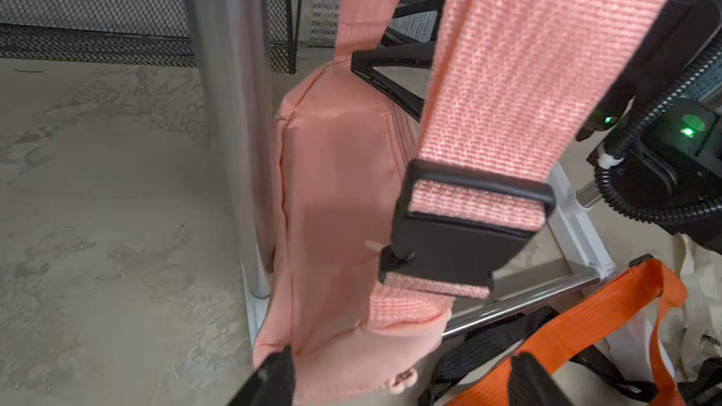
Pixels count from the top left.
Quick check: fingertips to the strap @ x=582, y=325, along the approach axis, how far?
24.6cm
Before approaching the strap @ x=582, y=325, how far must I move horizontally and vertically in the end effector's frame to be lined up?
right: 20.1cm and down: 26.9cm
